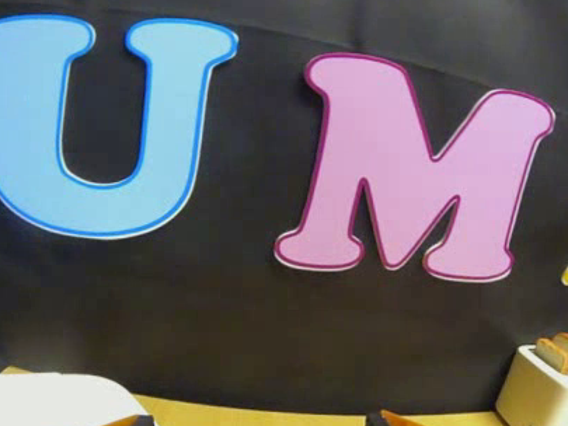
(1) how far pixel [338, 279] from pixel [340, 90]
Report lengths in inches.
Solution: Looks like 10.9 inches.
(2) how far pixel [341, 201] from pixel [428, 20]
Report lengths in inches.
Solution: Looks like 11.4 inches.
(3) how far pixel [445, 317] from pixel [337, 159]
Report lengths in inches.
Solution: Looks like 12.6 inches.
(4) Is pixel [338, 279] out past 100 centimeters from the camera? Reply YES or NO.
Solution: NO
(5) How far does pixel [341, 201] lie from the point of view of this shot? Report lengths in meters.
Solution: That's 0.547 meters.
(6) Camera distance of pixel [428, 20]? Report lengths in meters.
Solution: 0.502 meters or so.
